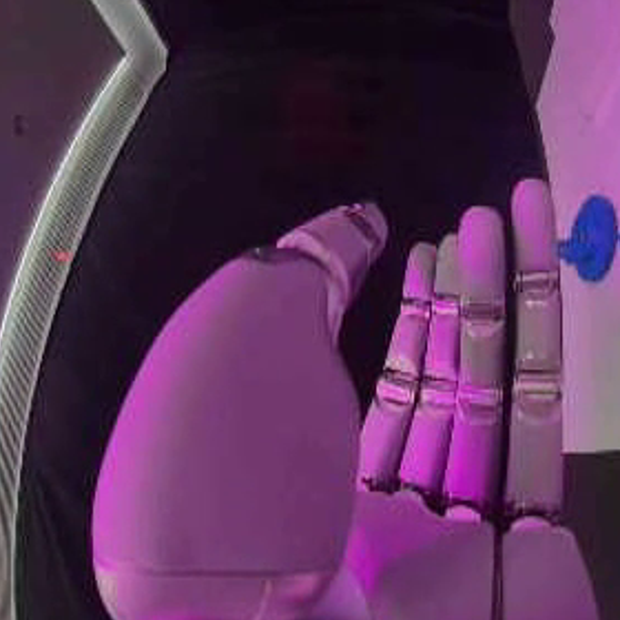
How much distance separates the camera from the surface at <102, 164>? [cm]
Close to 132.3 centimeters.
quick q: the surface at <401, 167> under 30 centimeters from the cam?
No.
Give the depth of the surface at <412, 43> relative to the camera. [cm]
About 73.9 centimeters from the camera.
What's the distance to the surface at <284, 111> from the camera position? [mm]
Roughly 880 millimeters.
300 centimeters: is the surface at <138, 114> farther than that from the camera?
No.
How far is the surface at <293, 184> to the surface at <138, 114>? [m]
About 1.187 meters apart.
